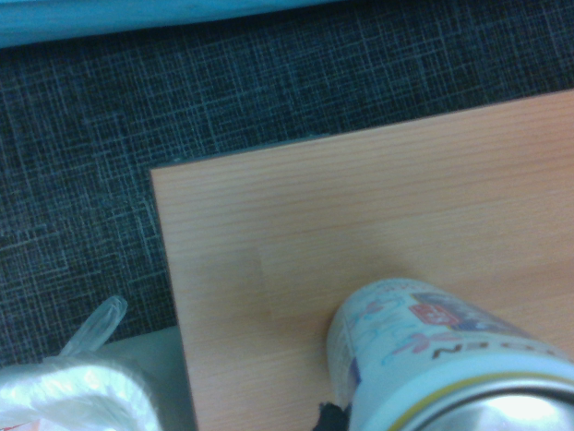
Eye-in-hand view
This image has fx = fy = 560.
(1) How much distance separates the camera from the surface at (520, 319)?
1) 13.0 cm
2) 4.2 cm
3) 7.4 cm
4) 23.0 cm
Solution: 4)
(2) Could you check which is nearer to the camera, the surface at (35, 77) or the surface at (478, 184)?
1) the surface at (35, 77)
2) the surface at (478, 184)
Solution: 2)
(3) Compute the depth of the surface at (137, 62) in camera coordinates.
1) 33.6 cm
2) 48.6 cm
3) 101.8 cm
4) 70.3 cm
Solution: 4)
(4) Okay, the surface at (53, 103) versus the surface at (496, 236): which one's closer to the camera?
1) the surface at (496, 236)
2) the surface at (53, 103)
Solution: 1)
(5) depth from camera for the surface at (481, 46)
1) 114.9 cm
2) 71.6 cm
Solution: 2)
